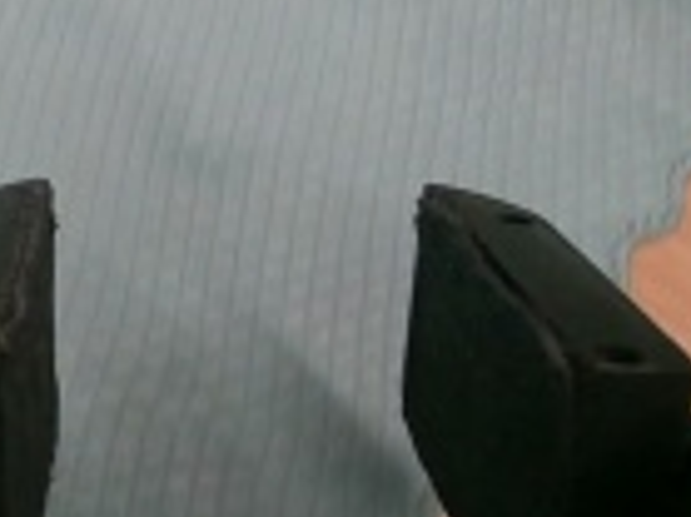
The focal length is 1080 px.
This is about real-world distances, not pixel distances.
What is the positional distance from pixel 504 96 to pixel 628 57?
1.9 cm

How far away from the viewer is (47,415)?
0.08m

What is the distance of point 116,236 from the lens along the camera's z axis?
0.13m

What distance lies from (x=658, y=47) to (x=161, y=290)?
0.08 metres

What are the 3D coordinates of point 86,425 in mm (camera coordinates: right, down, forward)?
(-28, 18, 114)

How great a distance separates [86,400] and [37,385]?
37 millimetres

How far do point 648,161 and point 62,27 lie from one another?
77mm

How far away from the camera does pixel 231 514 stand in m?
0.11

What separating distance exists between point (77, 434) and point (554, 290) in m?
0.06

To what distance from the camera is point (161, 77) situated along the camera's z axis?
13.9cm

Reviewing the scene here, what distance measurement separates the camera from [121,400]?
4.58 inches

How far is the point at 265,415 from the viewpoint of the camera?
118mm

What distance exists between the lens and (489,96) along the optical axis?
145 mm

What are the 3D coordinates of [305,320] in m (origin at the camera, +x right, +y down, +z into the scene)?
(-0.005, 0.007, 0.125)

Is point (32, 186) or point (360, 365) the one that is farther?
point (360, 365)

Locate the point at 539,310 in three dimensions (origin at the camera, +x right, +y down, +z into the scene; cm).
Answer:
(1.3, 0.4, 7.9)

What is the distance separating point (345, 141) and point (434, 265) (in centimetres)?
4.7

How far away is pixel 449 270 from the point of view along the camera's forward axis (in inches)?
3.60

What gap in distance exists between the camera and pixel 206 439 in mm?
116
